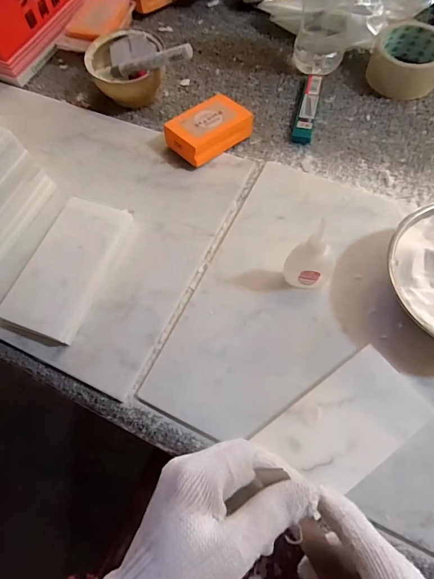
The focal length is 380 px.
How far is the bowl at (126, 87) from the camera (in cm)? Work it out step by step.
Edge pixels: (129, 28), (129, 109)
Real size ≈ 10.5 cm
Size in pixels = 109 - 28 = 81 px
Depth = focal length × real size / size in pixels = 380 × 10.5 / 81 = 49.3 cm
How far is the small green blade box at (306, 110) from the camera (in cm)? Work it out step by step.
Edge pixels: (313, 75), (299, 143)
Real size ≈ 9.0 cm
Size in pixels = √((313 - 299)² + (143 - 75)²) = 69 px
Depth = focal length × real size / size in pixels = 380 × 9.0 / 69 = 49.6 cm
